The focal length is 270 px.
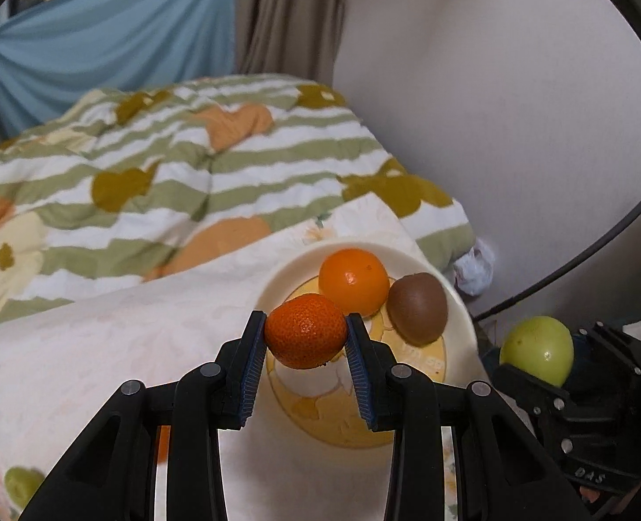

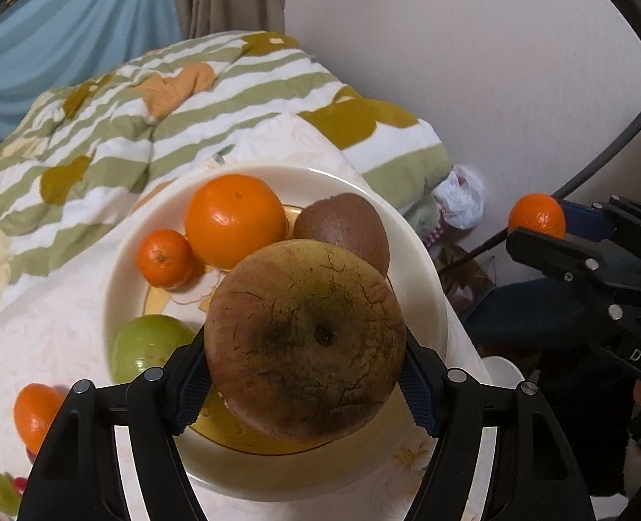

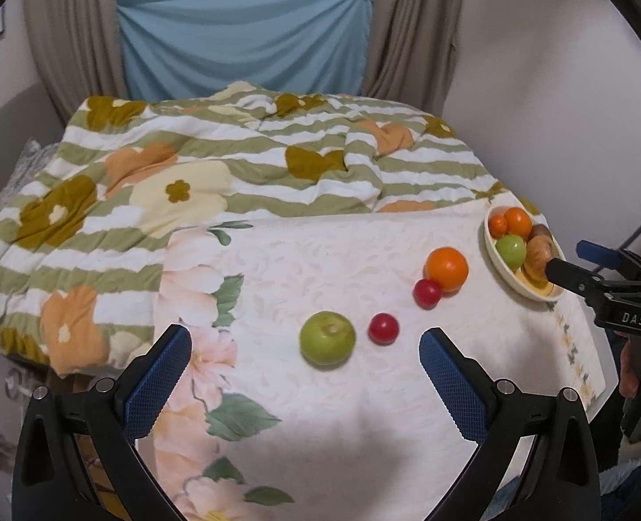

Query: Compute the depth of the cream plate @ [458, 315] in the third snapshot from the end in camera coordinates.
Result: 22.6 cm.
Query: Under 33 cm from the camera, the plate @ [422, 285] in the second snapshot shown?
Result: Yes.
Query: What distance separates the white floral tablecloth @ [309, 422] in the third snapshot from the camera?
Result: 22.4 cm.
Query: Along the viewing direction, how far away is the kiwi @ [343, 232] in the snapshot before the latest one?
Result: 14.3 cm.
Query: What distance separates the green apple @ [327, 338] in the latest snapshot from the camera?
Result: 23.1 cm.
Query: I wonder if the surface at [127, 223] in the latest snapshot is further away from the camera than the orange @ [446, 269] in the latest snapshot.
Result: Yes.
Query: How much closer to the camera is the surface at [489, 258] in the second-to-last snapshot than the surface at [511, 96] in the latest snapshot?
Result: 11.7 cm.
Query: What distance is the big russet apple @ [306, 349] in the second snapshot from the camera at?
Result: 6.8 cm.
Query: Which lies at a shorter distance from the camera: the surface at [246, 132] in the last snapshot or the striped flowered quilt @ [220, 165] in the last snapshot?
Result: The striped flowered quilt @ [220, 165] in the last snapshot.
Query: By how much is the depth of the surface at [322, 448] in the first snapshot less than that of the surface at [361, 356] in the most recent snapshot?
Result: 9.6 cm.
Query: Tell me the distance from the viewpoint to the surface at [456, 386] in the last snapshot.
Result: 7.6 cm.
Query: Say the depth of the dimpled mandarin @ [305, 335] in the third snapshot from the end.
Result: 9.8 cm.
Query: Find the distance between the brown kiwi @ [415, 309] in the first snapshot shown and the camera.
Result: 21.1 cm.
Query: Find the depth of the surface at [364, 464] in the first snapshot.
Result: 17.2 cm.
